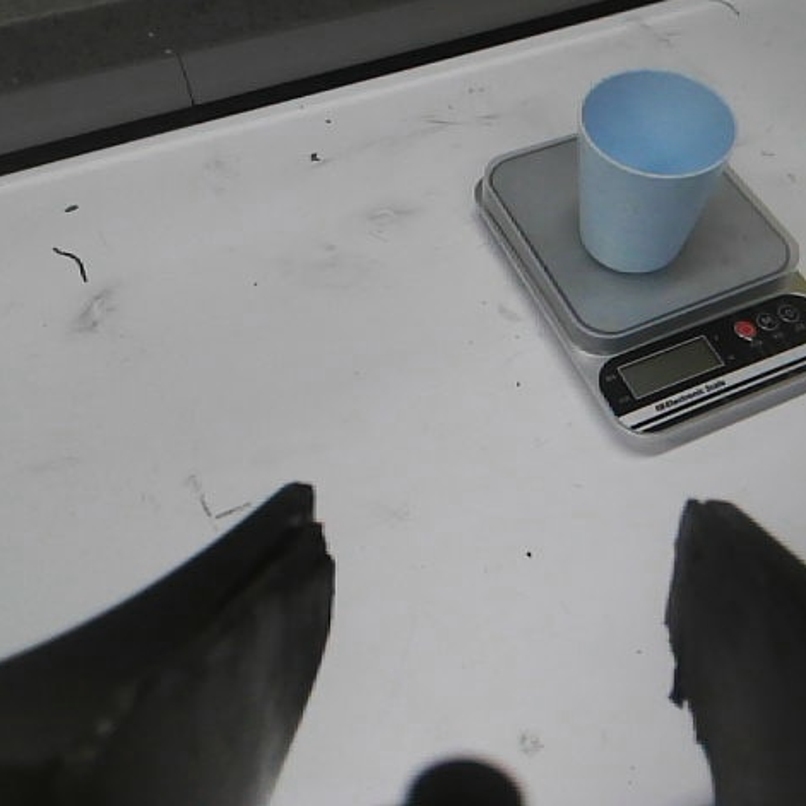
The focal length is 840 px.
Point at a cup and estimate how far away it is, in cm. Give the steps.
Position in the image: (656, 129)
Edge pixels: (657, 71), (657, 269)
Size in pixels = 269 - 71 = 198 px
Physical size ≈ 9.9 cm
Distance from the camera = focal length × physical size / size in pixels = 840 × 9.9 / 198 = 42.0 cm
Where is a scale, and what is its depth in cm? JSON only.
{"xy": [685, 348], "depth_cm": 44.6}
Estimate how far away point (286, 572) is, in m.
0.100
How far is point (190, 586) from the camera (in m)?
0.087
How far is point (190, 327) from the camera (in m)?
0.464
